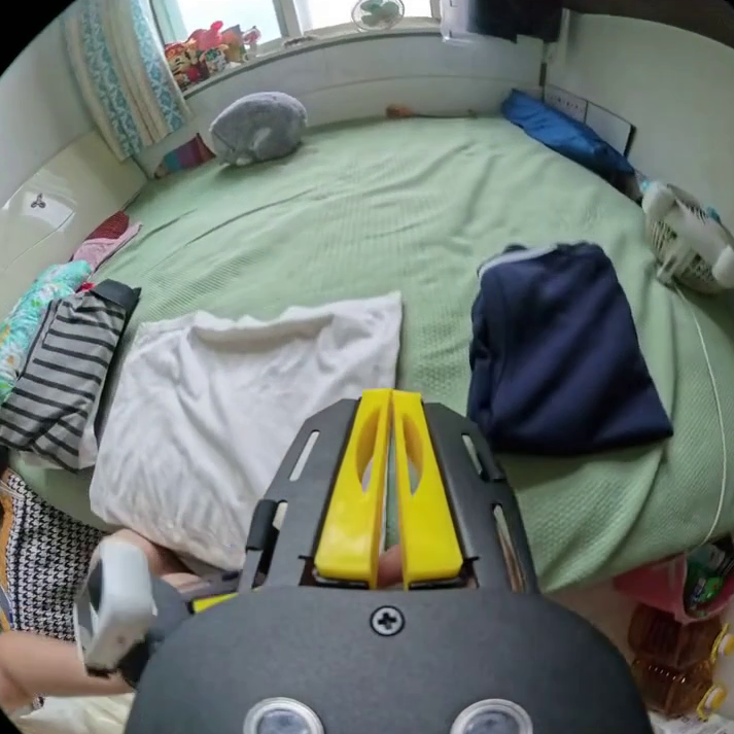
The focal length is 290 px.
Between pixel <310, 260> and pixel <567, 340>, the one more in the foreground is pixel <567, 340>.
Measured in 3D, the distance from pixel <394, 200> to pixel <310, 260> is 260 mm.
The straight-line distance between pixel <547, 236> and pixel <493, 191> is 208 mm.
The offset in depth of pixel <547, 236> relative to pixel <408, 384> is 111 mm.
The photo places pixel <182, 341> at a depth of 519 mm.
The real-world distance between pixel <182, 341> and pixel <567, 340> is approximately 660 mm.
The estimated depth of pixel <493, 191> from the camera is 594 mm.
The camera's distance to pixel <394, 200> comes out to 617 mm.
